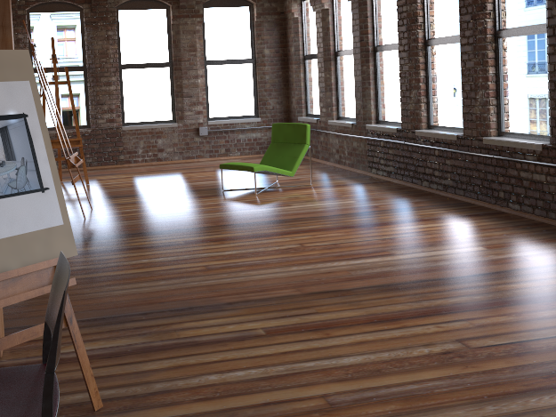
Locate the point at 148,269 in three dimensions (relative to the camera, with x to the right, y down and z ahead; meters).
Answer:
(-0.97, 0.46, 5.91)

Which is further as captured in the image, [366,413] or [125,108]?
[125,108]

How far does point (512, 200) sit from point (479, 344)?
12.2 feet

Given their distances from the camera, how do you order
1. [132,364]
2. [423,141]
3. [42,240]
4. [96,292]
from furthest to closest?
[423,141] → [96,292] → [132,364] → [42,240]

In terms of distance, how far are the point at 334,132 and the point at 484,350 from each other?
8125 millimetres

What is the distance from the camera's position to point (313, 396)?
139 inches

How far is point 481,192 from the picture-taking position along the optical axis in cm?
806

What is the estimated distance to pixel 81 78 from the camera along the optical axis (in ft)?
42.7

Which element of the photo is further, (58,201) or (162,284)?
(162,284)

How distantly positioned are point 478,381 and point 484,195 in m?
4.63

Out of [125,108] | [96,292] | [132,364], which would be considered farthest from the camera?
[125,108]

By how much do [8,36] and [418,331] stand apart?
5630mm

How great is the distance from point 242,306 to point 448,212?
344cm

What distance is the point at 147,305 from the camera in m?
4.99

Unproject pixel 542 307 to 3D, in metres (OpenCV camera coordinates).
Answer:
(1.50, 0.55, 4.68)

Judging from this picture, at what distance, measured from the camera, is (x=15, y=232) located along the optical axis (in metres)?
3.23

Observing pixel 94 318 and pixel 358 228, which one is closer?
pixel 94 318

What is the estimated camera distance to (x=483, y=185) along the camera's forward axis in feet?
26.3

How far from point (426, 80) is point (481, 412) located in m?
6.41

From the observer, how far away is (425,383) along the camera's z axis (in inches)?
143

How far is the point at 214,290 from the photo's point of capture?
5280 mm

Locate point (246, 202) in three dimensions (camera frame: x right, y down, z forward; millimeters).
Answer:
(-352, -73, 8907)

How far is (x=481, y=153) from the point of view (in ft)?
26.2
